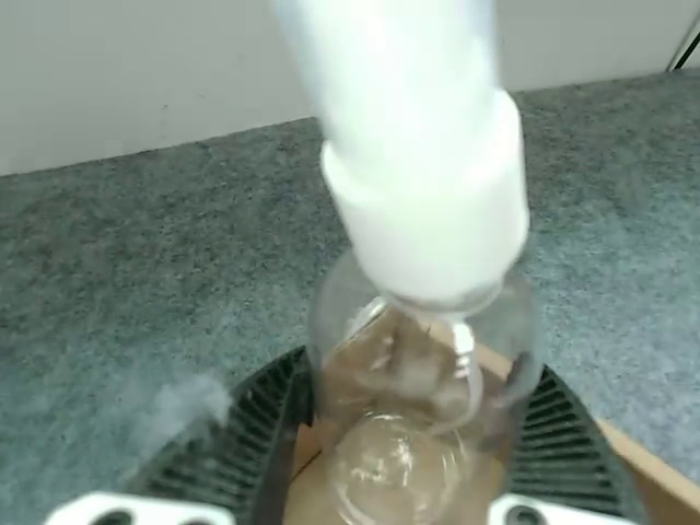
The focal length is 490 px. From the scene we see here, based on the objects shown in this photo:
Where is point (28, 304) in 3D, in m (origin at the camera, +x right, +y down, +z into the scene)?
(-0.129, 0.016, 0.191)

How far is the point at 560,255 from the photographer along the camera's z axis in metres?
0.209

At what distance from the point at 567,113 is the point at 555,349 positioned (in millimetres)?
156

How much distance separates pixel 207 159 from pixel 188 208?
0.035 m

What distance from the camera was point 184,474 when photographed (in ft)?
0.264

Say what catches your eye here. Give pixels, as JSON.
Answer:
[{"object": "clear plastic bottle", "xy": [422, 361]}]

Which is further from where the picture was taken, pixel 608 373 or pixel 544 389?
pixel 608 373

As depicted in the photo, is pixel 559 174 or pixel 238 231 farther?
pixel 559 174

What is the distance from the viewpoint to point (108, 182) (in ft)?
0.775

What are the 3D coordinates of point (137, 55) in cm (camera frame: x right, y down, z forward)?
(-10.0, -9.2, 22.0)

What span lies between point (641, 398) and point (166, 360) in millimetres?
165

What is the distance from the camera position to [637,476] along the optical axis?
0.114 metres

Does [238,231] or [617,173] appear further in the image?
[617,173]

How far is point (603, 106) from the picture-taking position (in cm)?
28.0

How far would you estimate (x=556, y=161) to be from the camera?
250 millimetres

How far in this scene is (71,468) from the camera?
0.500 feet

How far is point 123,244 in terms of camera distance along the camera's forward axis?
0.693 ft
